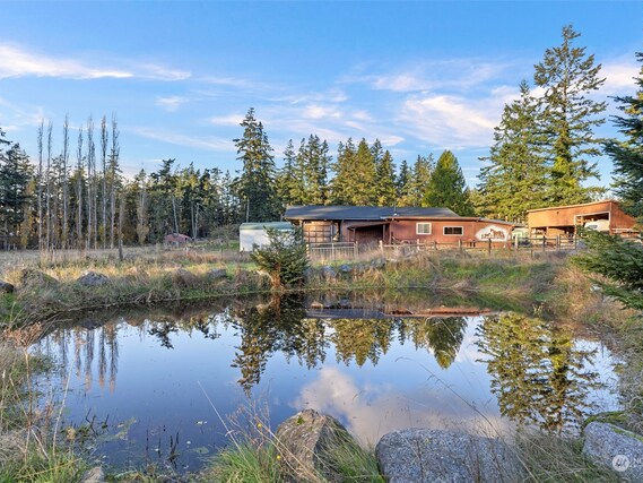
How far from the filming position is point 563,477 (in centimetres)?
271

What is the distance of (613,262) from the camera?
4.60 m

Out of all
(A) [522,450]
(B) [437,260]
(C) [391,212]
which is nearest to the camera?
(A) [522,450]

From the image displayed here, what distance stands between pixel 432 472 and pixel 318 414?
133 centimetres

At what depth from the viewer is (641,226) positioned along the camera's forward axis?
5.91 meters

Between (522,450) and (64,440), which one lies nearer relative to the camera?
(522,450)

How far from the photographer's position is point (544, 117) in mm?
30667

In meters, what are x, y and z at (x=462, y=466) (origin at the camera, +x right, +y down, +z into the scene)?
(1.07, 1.71, 2.94)

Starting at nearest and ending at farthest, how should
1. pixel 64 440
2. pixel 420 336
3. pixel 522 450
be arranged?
pixel 522 450, pixel 64 440, pixel 420 336

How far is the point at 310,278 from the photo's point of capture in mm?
18090

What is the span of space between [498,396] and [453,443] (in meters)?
3.10

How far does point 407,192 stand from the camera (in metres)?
53.3

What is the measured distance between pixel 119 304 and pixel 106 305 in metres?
0.39

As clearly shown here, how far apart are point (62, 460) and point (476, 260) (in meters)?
18.6

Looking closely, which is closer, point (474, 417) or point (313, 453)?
point (313, 453)

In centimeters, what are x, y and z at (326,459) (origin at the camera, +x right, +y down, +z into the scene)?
(4, 181, 325)

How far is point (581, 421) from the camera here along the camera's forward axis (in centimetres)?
469

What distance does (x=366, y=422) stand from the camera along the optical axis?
17.3 ft

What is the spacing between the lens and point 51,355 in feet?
26.7

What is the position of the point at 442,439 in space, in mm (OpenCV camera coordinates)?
(1006, 1643, 3222)

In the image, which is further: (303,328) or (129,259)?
(129,259)

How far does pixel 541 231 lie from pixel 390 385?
1162 inches

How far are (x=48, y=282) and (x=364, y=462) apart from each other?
41.6ft
